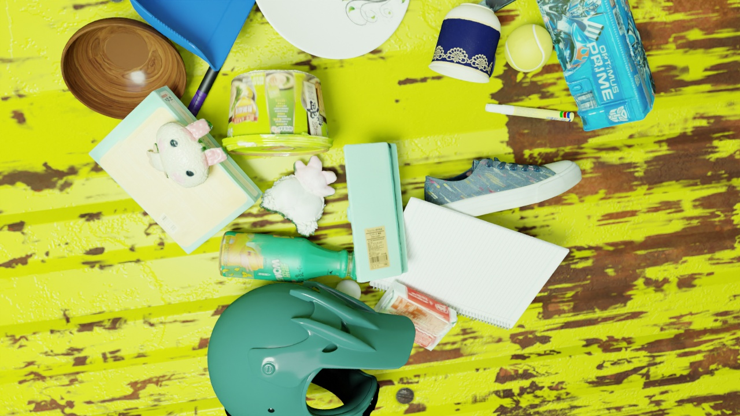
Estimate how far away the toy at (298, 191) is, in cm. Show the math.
Endpoints: (316, 155), (276, 212)
Actual size: about 10.2 cm
Size in pixels = sqrt((316 - 276)^2 + (212 - 155)^2) = 70 px
Focal length: about 530 px
Depth = focal length * actual size / size in pixels = 530 * 10.2 / 70 = 77.2 cm
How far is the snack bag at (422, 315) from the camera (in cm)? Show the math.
Endpoints: (384, 292), (446, 334)
Actual size: about 11.4 cm
Size in pixels = sqrt((446 - 384)^2 + (334 - 292)^2) = 75 px
Depth = focal length * actual size / size in pixels = 530 * 11.4 / 75 = 80.6 cm
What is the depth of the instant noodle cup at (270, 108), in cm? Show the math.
Endpoints: (222, 140), (332, 140)
Actual size: about 14.6 cm
Size in pixels = 332 - 222 = 110 px
Depth = focal length * actual size / size in pixels = 530 * 14.6 / 110 = 70.3 cm
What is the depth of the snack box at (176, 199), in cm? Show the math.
Endpoints: (126, 116), (230, 222)
Actual size: about 20.4 cm
Size in pixels = sqrt((230 - 126)^2 + (222 - 116)^2) = 148 px
Depth = focal length * actual size / size in pixels = 530 * 20.4 / 148 = 73.1 cm
